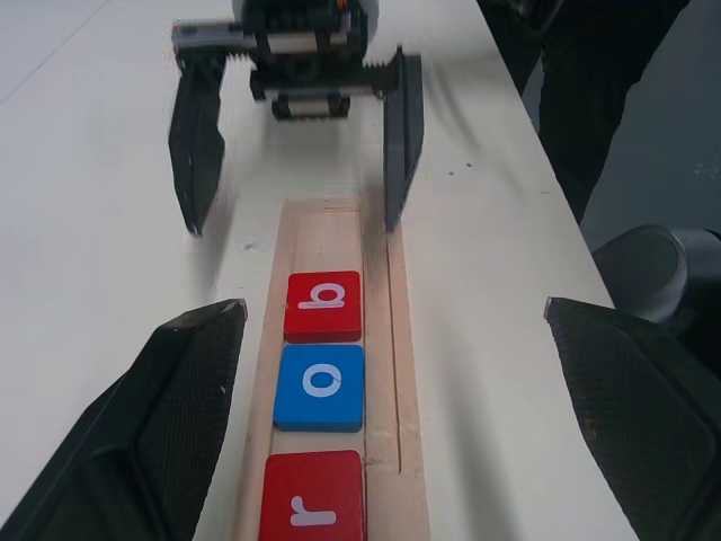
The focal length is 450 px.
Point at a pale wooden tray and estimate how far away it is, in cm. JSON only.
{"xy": [323, 236], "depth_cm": 24.1}
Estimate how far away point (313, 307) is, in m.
0.196
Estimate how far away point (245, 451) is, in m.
0.170
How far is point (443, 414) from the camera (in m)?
0.179
